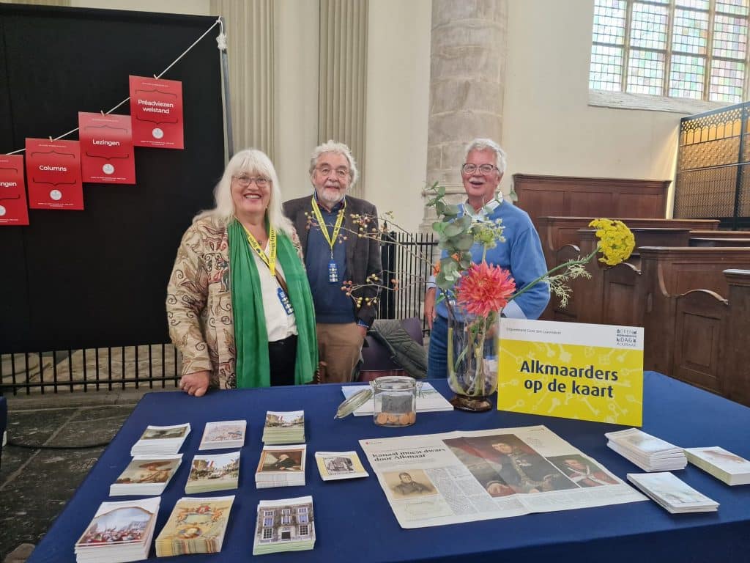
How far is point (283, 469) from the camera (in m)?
1.055
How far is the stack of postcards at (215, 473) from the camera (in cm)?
103.3
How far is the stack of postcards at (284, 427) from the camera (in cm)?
124.2
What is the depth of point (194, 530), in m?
0.852
